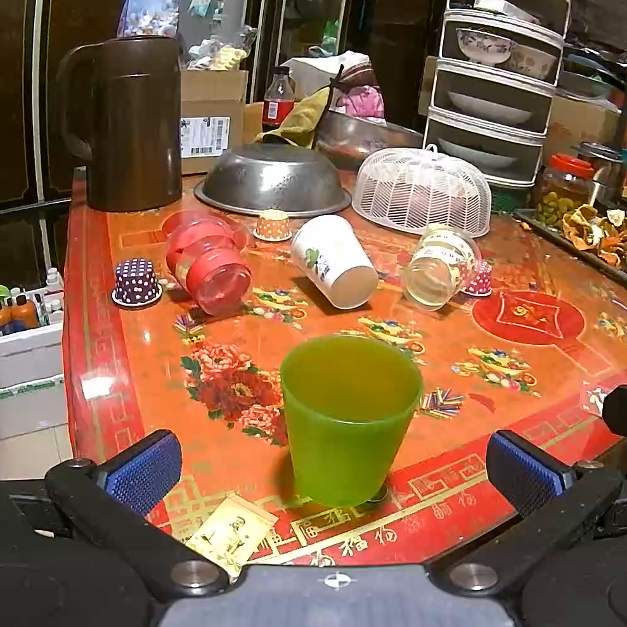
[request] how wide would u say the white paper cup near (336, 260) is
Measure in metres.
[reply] 0.058 metres.
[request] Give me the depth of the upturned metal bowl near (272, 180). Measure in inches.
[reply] 25.7 inches.
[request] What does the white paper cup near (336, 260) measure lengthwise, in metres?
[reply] 0.098 metres.
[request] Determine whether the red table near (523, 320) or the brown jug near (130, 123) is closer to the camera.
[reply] The red table.
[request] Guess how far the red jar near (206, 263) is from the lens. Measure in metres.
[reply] 0.387 metres.
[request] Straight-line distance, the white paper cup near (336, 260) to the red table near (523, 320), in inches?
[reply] 8.6 inches.
